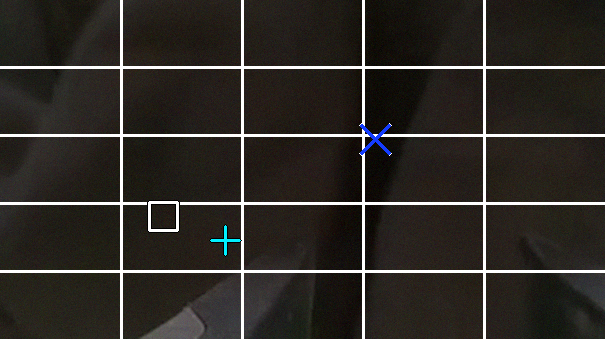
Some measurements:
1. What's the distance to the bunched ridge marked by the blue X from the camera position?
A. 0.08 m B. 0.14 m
B
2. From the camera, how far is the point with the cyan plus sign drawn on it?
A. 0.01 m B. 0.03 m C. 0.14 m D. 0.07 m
C
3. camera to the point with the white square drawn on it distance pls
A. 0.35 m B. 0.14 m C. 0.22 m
B
